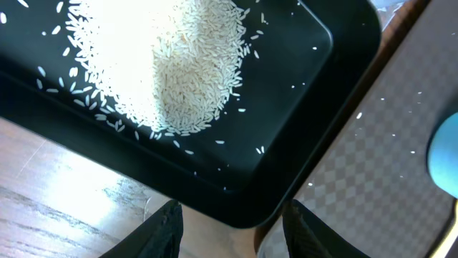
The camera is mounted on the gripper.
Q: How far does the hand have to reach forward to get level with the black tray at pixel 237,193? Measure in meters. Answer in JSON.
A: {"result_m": 0.088}
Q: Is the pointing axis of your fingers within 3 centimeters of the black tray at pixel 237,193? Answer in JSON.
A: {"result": false}
